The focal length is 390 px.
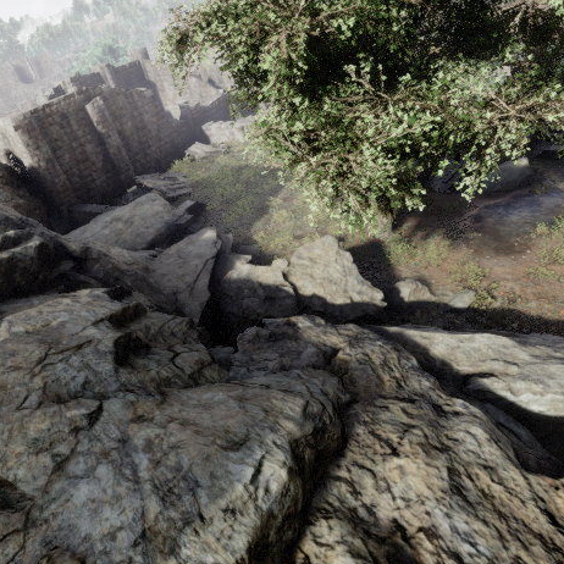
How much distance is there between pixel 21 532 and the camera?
335cm

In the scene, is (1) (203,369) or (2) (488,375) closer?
(1) (203,369)

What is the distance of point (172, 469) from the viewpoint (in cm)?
367

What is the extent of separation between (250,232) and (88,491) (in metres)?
15.8

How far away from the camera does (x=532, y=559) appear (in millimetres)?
3919

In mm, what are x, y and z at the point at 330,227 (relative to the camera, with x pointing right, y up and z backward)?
(2049, 2383, -16861)

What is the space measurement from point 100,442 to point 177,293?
8.73 m

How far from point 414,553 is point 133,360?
13.6 feet

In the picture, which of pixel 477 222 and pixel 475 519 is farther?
pixel 477 222

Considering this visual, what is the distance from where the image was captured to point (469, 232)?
1422cm

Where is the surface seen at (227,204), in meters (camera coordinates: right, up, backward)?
(-3.19, 4.53, -22.35)

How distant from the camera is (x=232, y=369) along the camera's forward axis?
6.29 m

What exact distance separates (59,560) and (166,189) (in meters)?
24.3

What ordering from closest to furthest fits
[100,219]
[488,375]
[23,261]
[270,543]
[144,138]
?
1. [270,543]
2. [488,375]
3. [23,261]
4. [100,219]
5. [144,138]

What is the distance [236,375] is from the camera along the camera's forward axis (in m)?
6.07

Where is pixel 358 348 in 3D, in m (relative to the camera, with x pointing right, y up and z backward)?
(1.27, -1.10, -6.67)

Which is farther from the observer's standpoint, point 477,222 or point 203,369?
point 477,222

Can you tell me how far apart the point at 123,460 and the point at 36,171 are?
25209 mm

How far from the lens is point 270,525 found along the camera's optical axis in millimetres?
3475

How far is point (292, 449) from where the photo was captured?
13.0 ft

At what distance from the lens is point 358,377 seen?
6.04 metres

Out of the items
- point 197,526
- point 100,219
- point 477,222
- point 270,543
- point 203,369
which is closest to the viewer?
point 197,526

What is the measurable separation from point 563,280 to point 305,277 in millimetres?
7281
